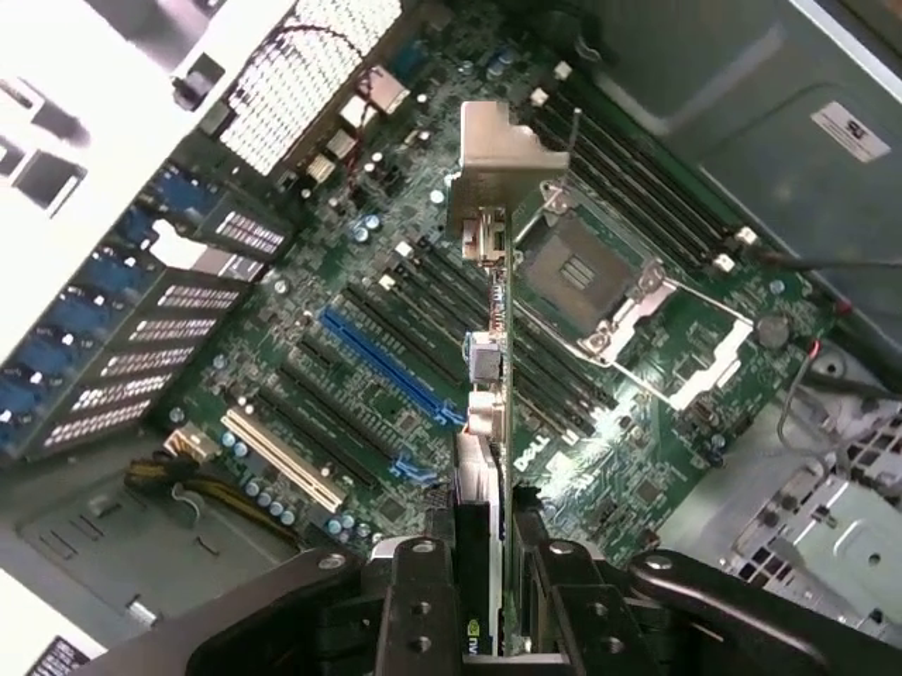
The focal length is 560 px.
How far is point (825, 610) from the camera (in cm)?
28.8
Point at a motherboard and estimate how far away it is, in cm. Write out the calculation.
Position in the image: (327, 395)
Edge pixels: (304, 201), (683, 496)
Size in the image = sqrt((683 - 304)**2 + (496 - 201)**2) = 480 px
Real size ~ 29.2 cm
Depth = focal length * real size / size in the image = 560 * 29.2 / 480 = 34.1 cm
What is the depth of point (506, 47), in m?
0.324
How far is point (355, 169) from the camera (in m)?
0.326
